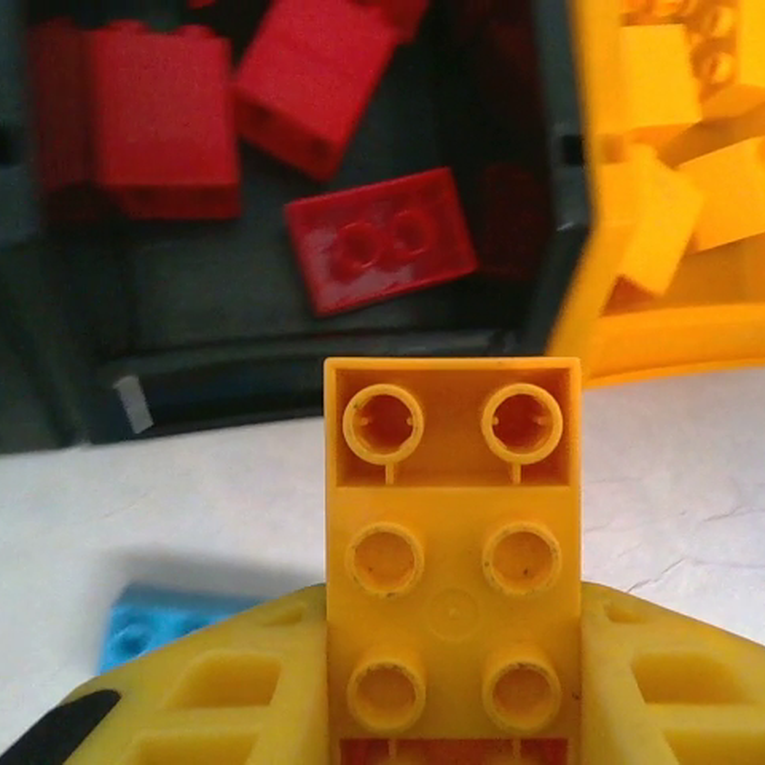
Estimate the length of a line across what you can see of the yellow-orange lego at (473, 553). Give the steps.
Physical span ~ 3.0 cm
Opposite edges: (326, 555), (578, 553)
Apparent span = sqrt((578 - 326)**2 + (555 - 553)**2) = 252 px
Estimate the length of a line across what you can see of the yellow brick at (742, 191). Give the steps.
Physical span ~ 3.2 cm
Opposite edges: (730, 146), (755, 235)
Apparent span = sqrt((755 - 730)**2 + (235 - 146)**2) = 92 px
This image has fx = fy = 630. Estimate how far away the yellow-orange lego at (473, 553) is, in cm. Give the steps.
Depth = focal length * physical span / apparent span = 630 * 3.0 / 252 = 7.5 cm
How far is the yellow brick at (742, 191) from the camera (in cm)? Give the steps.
Depth = focal length * physical span / apparent span = 630 * 3.2 / 92 = 21.9 cm
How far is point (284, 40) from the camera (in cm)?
16.4
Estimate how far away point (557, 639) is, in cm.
7.5
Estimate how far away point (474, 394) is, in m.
0.077
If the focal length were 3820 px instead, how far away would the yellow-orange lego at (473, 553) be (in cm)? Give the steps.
Depth = focal length * physical span / apparent span = 3820 * 3.0 / 252 = 45.5 cm
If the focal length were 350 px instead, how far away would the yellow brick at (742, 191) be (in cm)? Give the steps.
Depth = focal length * physical span / apparent span = 350 * 3.2 / 92 = 12.2 cm
